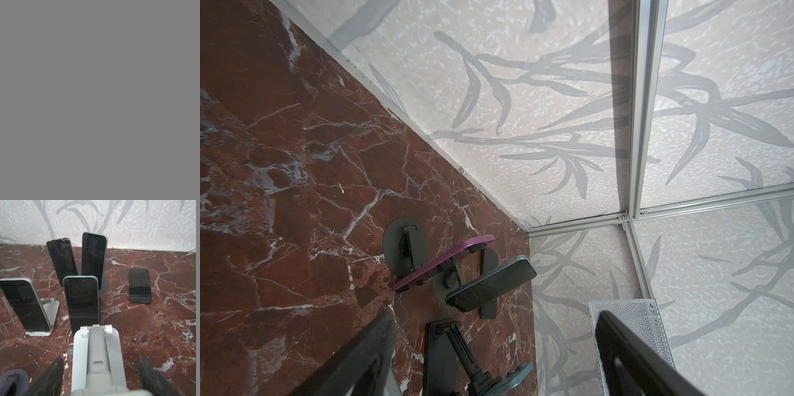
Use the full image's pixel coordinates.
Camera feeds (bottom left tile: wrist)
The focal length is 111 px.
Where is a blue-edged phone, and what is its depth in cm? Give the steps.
Location: (81, 301)
Opposite edges: (67, 306), (99, 300)
Size in the image = √((99 − 67)² + (306 − 300)²) = 33 px
Actual size ≈ 7.2 cm
Distance from the camera = focal length × actual size / size in the image = 111 × 7.2 / 33 = 24.2 cm
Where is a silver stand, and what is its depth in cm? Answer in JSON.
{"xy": [48, 308], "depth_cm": 35.2}
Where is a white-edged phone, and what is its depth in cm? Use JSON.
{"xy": [23, 305], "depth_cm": 25.1}
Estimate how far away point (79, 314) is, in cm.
25.7
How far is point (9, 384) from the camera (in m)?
0.236
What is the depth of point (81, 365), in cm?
14.2
